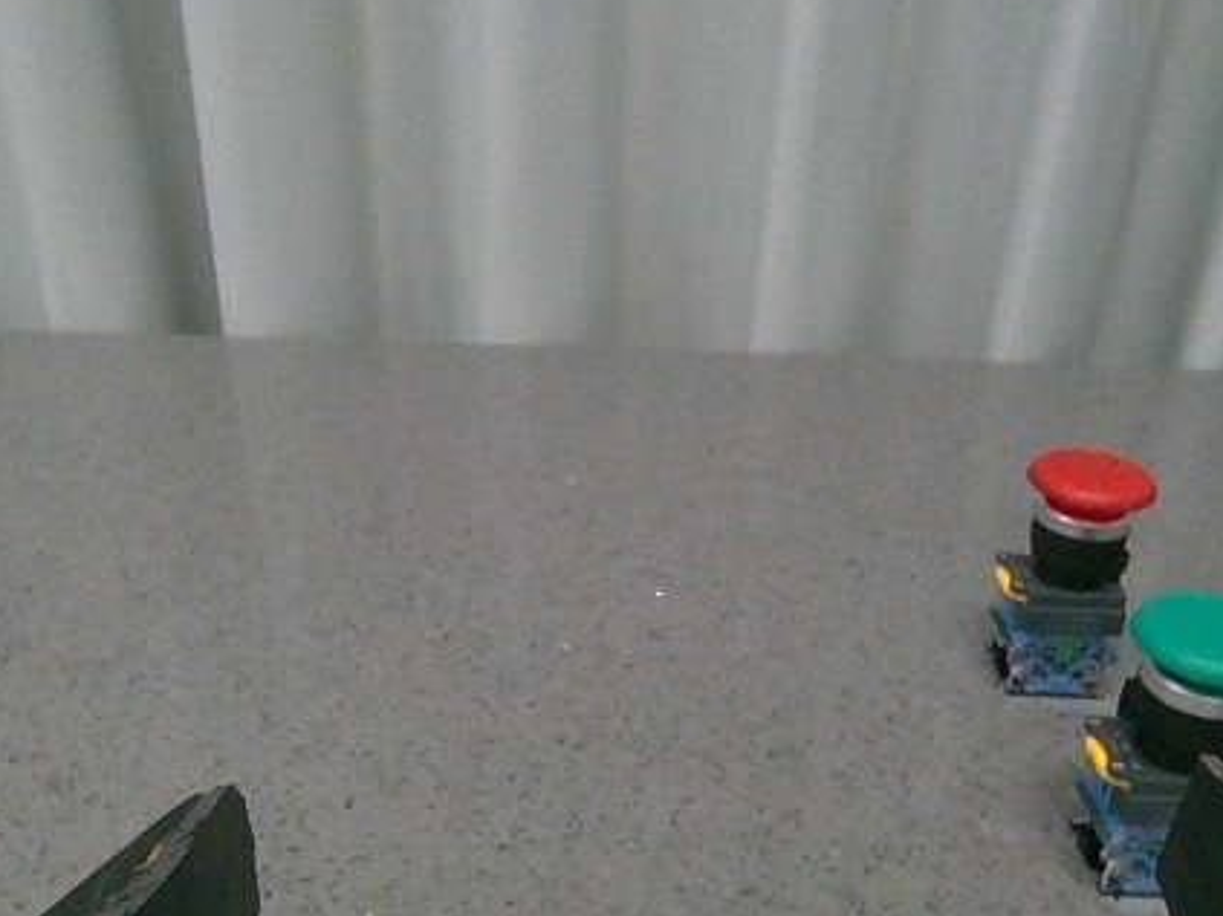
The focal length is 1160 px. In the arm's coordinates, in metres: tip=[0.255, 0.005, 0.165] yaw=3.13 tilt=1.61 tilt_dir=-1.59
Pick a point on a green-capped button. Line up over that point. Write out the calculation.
Green-capped button: at (1212, 642)
Spot straight below the gripper: below the image
Gap right in the image ≈ 0.140 m
Gap up in the image ≈ 0.150 m
Image right, in the arm's axes = (cos(yaw), sin(yaw)) = (cos(3.13), sin(3.13)) = (-1.000, 0.012)
Image up, in the arm's axes = (-sin(yaw), cos(yaw)) = (-0.012, -1.000)
Move = gap right × image right + gap up × image up = 0.140 × (-1.000, 0.012) + 0.150 × (-0.012, -1.000) = (-0.142, -0.148) m
New position = tip + move = (0.255, 0.005) + (-0.142, -0.148) = (0.113, -0.143) m
Distance to move = √((-0.142)² + (-0.148)²) = 0.205 m
Lined up before the move (within 0.02 m)? 0.205 ≥ 0.02, so no
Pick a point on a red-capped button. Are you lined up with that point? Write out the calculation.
Red-capped button: at (1091, 484)
Spot straight below the gripper: below the image
Gap right in the image ≈ 0.146 m
Gap up in the image ≈ 0.239 m
Image right, in the arm's axes = (cos(yaw), sin(yaw)) = (cos(3.13), sin(3.13)) = (-1.000, 0.012)
Image up, in the arm's axes = (-sin(yaw), cos(yaw)) = (-0.012, -1.000)
Move = gap right × image right + gap up × image up = 0.146 × (-1.000, 0.012) + 0.239 × (-0.012, -1.000) = (-0.149, -0.237) m
New position = tip + move = (0.255, 0.005) + (-0.149, -0.237) = (0.106, -0.232) m
Distance to move = √((-0.149)² + (-0.237)²) = 0.280 m
Lined up (within 0.02 m)? 0.280 ≥ 0.02, so no
